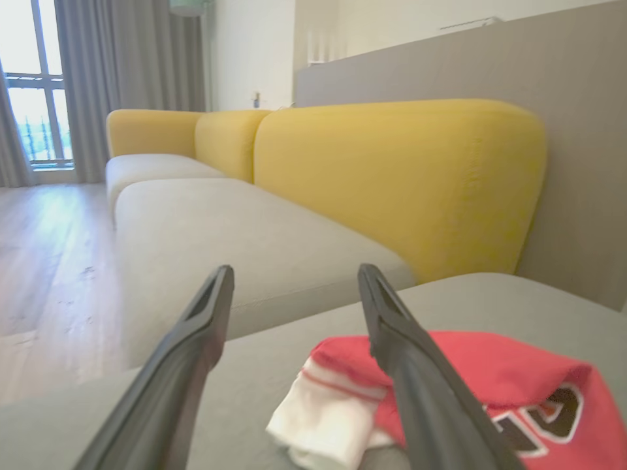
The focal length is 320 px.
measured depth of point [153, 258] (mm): 590
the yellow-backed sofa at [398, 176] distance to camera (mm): 784
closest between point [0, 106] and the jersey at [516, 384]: jersey at [516, 384]
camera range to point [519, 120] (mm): 690
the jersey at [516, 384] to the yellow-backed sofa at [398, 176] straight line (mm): 636
